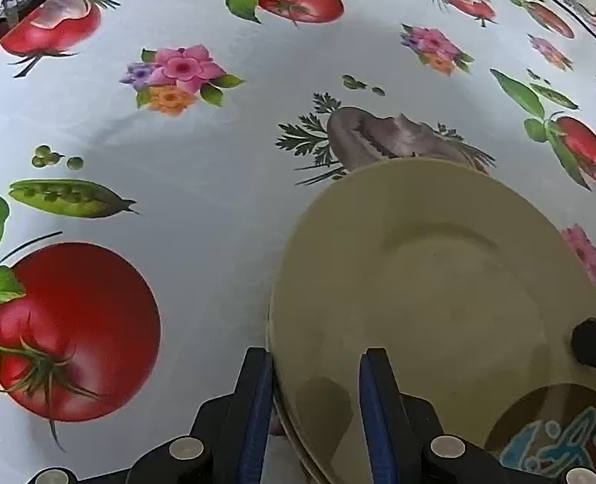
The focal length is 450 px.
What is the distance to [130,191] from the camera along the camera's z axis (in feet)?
0.573

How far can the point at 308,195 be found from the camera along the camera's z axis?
195 mm

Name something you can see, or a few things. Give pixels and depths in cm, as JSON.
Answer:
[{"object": "tomato-print tabletop", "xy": [201, 169], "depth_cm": 18.8}]

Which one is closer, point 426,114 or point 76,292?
point 76,292

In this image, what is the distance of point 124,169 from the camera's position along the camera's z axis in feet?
0.586

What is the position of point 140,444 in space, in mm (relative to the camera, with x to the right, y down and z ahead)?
(-52, 66, 130)

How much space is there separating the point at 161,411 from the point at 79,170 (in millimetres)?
105

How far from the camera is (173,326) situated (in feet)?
0.502

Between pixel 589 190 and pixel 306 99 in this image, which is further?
pixel 589 190

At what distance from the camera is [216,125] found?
0.202 metres

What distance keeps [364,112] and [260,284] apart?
117 mm

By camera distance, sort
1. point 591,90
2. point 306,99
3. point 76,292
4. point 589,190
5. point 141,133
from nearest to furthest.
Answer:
point 76,292, point 141,133, point 306,99, point 589,190, point 591,90

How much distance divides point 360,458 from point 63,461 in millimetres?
96

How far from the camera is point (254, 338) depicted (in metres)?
0.158

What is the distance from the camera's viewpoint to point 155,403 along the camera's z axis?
13.8 cm

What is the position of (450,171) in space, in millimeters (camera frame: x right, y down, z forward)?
(63, -29, 177)

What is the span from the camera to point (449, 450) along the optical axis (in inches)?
2.90

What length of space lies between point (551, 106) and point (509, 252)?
0.651ft
